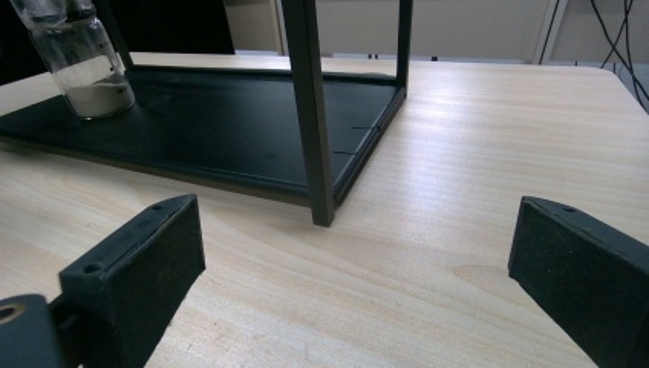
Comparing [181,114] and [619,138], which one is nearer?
[619,138]

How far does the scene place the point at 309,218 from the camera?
198 mm

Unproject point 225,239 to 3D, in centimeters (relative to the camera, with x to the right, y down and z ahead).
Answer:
(-5.5, 3.1, 18.9)

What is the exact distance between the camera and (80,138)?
0.298 m

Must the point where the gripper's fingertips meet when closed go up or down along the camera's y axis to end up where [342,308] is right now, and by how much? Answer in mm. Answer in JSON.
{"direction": "down", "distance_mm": 47}

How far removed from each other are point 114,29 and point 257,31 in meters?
1.438

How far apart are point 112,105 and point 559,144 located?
1.300 ft

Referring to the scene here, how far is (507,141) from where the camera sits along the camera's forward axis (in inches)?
9.90

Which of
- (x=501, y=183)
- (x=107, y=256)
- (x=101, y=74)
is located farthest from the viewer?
(x=101, y=74)

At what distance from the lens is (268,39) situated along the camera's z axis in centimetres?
174.5

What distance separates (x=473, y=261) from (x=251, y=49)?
6.225 feet

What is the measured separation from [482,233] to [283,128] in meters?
0.171

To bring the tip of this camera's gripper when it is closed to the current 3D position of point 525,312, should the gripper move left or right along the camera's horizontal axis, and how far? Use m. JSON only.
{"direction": "right", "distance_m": 0.076}

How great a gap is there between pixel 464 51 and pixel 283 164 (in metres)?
1.516

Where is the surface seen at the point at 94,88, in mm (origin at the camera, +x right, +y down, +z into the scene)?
(-218, -92, 313)

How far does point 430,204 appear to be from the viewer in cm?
19.9

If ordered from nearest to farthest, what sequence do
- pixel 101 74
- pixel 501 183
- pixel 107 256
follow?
pixel 107 256 → pixel 501 183 → pixel 101 74

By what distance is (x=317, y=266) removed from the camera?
16.8 cm

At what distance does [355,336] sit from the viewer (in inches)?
5.37

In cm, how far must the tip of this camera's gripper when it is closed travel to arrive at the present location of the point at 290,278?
6.8

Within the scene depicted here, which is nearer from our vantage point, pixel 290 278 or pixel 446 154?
pixel 290 278

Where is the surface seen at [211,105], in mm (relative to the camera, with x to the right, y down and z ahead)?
(-111, -80, 332)

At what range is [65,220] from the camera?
21.7cm

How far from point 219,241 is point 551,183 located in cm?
20.6

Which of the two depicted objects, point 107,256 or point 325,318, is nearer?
point 107,256

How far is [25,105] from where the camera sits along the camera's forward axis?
42.4 cm

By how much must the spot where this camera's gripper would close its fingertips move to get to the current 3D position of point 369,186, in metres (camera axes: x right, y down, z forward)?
(0.022, -0.008, 0.107)
